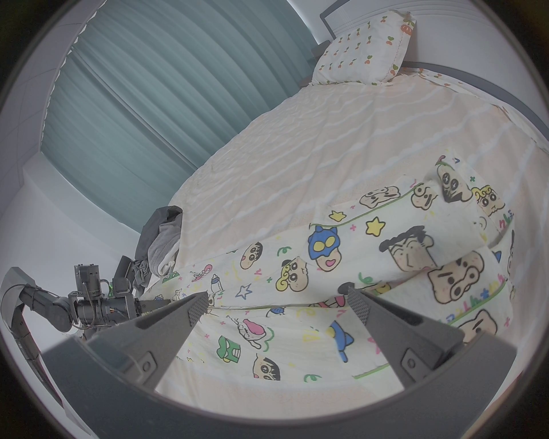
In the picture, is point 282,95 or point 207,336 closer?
point 207,336

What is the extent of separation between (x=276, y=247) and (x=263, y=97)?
4.796 feet

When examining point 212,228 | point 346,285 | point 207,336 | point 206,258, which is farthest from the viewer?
point 212,228

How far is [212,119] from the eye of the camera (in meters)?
1.156

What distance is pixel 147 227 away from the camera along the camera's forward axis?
2.060ft

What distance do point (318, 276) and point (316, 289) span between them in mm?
13

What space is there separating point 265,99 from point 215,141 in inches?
24.98

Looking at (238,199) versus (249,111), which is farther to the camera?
(249,111)

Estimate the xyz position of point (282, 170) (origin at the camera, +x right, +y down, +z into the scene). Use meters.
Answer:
(0.019, -0.121, 0.350)

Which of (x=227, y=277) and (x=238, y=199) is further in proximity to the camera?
(x=238, y=199)

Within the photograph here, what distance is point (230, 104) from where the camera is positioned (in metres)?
1.097

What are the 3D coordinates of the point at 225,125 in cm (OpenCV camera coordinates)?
(-46.1, -90.2, 122.2)

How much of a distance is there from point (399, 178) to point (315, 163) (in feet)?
0.542

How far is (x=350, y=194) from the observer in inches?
8.03

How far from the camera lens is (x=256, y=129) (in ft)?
2.578

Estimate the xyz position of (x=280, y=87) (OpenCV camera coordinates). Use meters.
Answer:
(0.053, -1.205, 1.061)

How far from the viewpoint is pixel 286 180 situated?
317 millimetres

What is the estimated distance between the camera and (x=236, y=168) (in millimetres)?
560

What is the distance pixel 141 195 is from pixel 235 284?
2.096m

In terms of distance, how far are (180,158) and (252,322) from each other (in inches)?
66.63

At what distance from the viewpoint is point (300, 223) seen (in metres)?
0.230

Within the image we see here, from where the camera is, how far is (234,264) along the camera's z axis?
23.7 cm

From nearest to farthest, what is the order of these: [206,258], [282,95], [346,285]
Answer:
[346,285] → [206,258] → [282,95]
